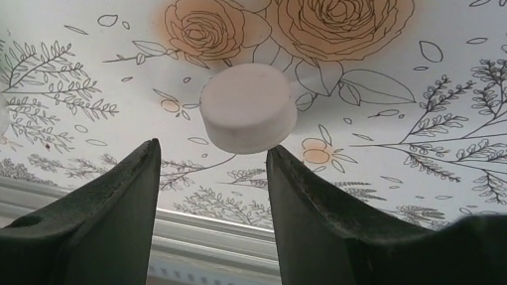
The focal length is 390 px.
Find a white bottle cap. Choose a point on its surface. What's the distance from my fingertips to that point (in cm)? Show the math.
Where the fingertips would meet: at (212, 150), depth ≈ 14.9 cm
White bottle cap: at (247, 108), depth ≈ 12.6 cm
Forward = object depth − fingertip depth = 12.6 − 14.9 = -2.3 cm
Right of the fingertips ≈ 1.1 cm
Down from the fingertips ≈ -1.6 cm
Total distance = √(forward² + right² + down²) = √((-2.3)² + 1.1² + (-1.6)²) = 3.0 cm
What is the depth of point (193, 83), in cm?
14.6
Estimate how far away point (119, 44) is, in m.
0.14
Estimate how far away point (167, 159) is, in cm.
19.1
